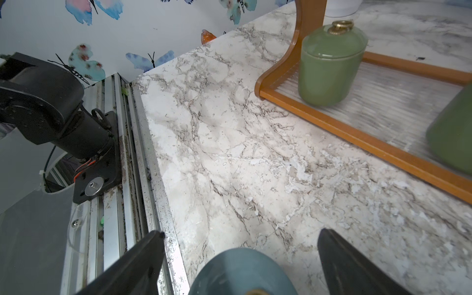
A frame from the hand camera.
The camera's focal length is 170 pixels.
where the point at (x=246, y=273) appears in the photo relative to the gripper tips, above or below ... below
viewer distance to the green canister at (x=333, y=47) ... 7.5 in
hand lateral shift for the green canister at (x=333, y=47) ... 4.3 in right
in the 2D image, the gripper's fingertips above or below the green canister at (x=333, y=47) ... below
